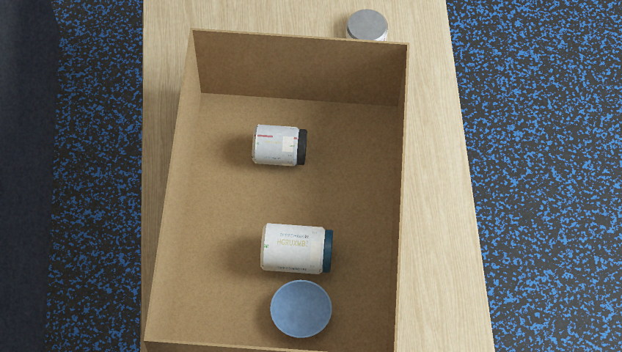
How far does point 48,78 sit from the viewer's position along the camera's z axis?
10.169ft

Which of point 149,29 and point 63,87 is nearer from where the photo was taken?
point 149,29

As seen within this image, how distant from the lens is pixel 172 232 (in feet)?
6.637

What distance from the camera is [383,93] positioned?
2.243 metres

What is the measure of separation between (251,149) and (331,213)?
0.666 ft

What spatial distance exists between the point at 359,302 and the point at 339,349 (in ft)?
0.316

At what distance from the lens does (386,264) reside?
212.5 centimetres

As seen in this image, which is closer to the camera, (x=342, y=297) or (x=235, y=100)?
(x=342, y=297)

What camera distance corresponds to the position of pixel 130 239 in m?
3.007

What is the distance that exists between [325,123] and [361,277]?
1.087ft

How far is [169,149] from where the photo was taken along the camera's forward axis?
2.234 m

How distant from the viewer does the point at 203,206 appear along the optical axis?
2175mm

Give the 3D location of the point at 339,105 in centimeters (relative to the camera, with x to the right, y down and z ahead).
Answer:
(5.7, -14.0, 228.2)

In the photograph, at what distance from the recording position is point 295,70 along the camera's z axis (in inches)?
86.39

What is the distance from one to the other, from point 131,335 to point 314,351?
3.824ft

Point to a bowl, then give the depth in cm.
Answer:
(301, 309), 207.8 cm

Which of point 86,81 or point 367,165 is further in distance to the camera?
point 86,81

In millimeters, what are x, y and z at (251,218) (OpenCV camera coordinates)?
(-112, 80, 2165)
